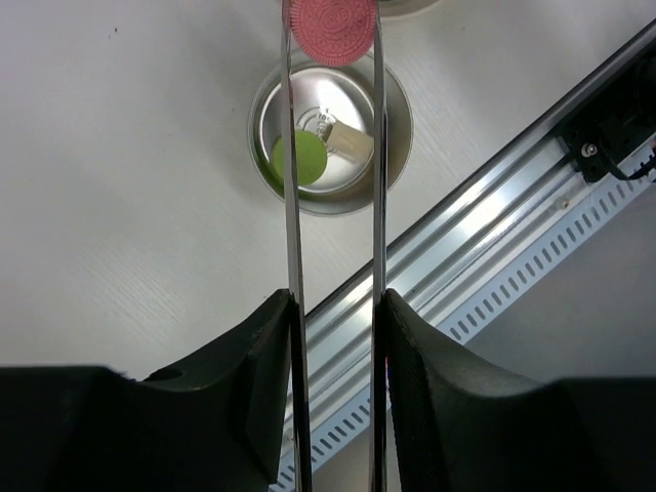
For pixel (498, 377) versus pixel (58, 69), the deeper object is pixel (58, 69).
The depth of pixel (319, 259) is 14.3 inches.
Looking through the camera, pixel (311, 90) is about 12.5 inches away.
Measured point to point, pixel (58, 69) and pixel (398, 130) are 10.1 inches apart.
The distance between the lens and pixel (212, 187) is 13.0 inches.
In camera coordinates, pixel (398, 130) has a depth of 12.4 inches.
